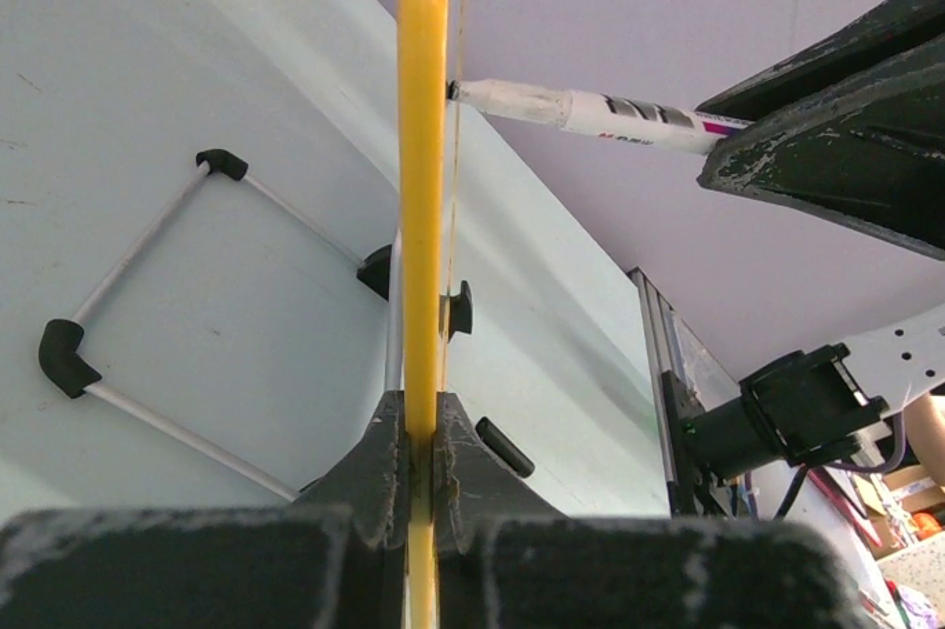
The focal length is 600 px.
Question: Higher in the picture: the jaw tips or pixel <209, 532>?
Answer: the jaw tips

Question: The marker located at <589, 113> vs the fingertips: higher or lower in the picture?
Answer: higher

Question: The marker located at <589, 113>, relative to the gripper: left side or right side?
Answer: right

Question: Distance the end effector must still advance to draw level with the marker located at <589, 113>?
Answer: about 6.2 centimeters

